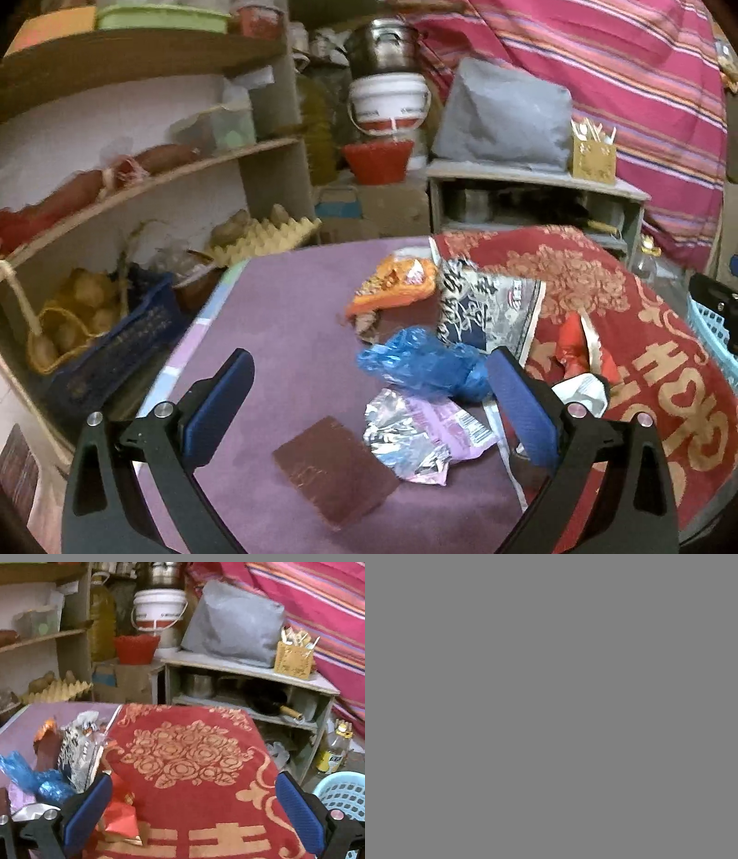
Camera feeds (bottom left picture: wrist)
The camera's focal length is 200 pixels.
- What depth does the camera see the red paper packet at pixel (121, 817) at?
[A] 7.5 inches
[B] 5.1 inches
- A
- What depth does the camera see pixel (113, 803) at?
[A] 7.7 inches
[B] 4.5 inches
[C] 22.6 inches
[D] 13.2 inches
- A
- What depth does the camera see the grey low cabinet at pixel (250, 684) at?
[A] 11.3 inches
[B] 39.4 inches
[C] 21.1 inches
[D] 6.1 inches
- B
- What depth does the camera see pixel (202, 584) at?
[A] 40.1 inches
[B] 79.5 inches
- A
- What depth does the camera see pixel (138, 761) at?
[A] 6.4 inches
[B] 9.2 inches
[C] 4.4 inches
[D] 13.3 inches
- D
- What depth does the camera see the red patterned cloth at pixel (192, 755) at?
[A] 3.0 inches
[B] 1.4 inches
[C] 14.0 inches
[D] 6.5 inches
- C
